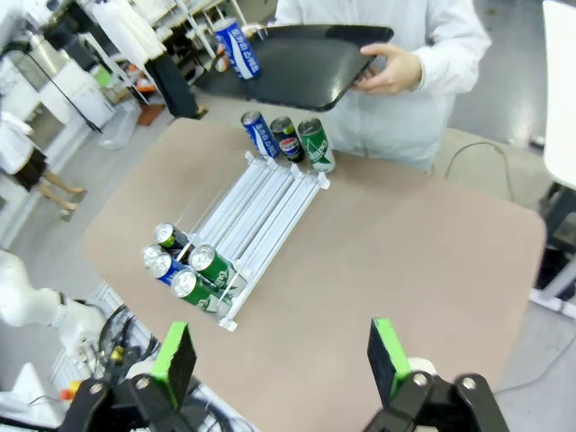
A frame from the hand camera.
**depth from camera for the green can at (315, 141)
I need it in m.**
0.653

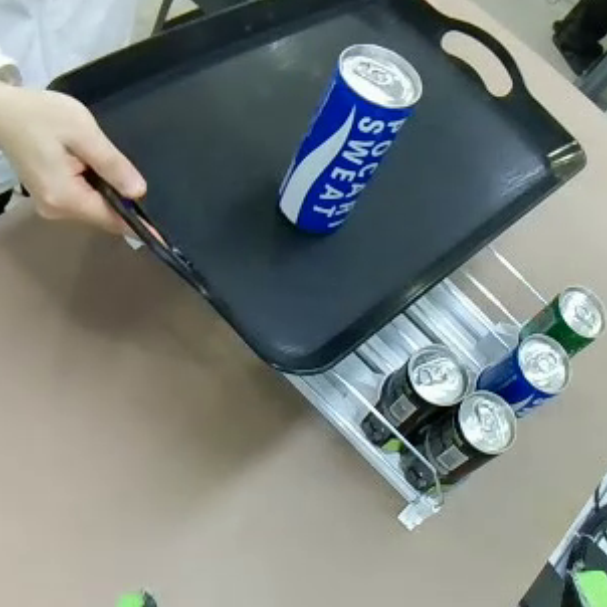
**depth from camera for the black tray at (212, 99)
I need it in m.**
0.557

